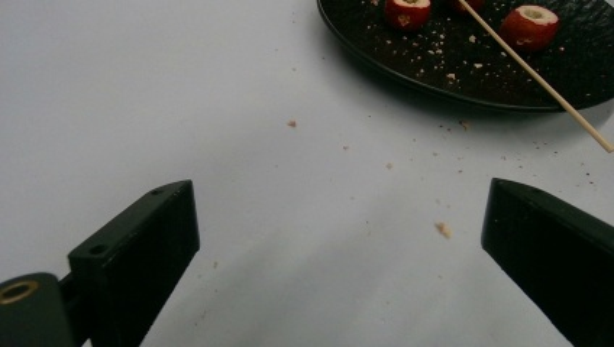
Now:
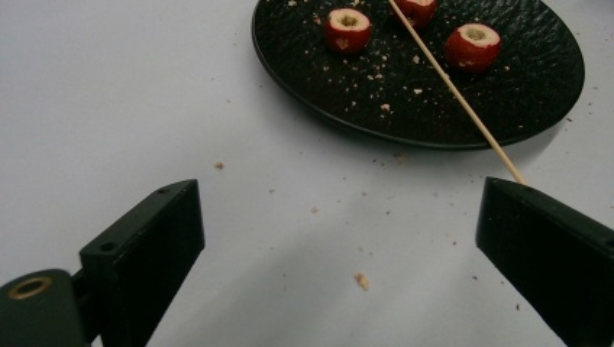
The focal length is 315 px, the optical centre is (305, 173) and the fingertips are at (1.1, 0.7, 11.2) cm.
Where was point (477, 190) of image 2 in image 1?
[543, 155]
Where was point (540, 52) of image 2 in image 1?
[594, 35]
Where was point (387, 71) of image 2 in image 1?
[446, 48]
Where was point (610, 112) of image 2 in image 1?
out of view
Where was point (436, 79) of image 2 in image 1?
[494, 57]
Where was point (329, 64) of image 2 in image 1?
[391, 38]
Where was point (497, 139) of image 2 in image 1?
[571, 103]
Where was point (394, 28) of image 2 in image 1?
[447, 12]
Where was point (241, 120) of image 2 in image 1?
[307, 86]
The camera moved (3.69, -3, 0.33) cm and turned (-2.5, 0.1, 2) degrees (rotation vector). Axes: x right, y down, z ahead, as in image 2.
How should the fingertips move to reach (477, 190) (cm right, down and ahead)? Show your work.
Same point in image 1: (543, 155)
Lens distortion: small
With the camera's turn undone = (543, 155) rotated by (2.5, -0.1, -2) degrees = (542, 133)
Disparity in x = 542 − 477 = 65 px
Pixels from centre = 542 − 305 = 237 px
Depth = (focal length × move right − pixels from centre × move ahead) / disparity = (315 × 3.69 − 237 × 0.33) / 65 = (1162.35 − 78.21) / 65 = 1084.14 / 65 = 16.7 cm
Right of the camera = (x − centre x) × depth / focal length = (477 − 305) × 16.7 / 315 = 9.1 cm
Down from the camera = (y − centre y) × depth / focal length = (190 − 173) × 16.7 / 315 = 0.9 cm
From the fingertips = (right, down, depth) − fingertips = (9.1, 0.9, 16.7) − (1.1, 0.7, 11.2) = (8.0, 0.2, 5.5) cm
Between the fingers? no
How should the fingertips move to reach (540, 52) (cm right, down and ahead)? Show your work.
Same point in image 1: (594, 35)
Lens distortion: small
With the camera's turn undone = (594, 35) rotated by (2.5, -0.1, -2) degrees = (594, 8)
Disparity in x = 594 − 540 = 54 px
Pixels from centre = 594 − 305 = 289 px
Depth = (focal length × move right − pixels from centre × move ahead) / disparity = (315 × 3.69 − 289 × 0.33) / 54 = (1162.35 − 95.37) / 54 = 1066.98 / 54 = 19.8 cm
Right of the camera ≈ 15.0 cm
Down from the camera ≈ -7.7 cm
From the fingertips = (right, down, depth) − fingertips = (15.0, -7.7, 19.8) − (1.1, 0.7, 11.2) = (13.9, -8.4, 8.6) cm
Between the fingers? no
